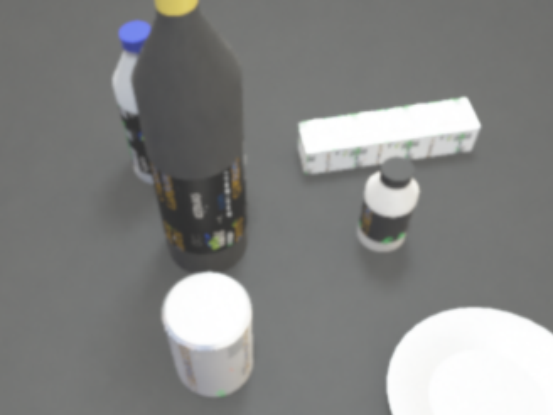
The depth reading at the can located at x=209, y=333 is 508 mm.
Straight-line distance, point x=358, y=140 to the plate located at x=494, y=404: 307 mm.
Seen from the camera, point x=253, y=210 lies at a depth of 724 mm.
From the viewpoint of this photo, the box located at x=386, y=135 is 741 mm away.
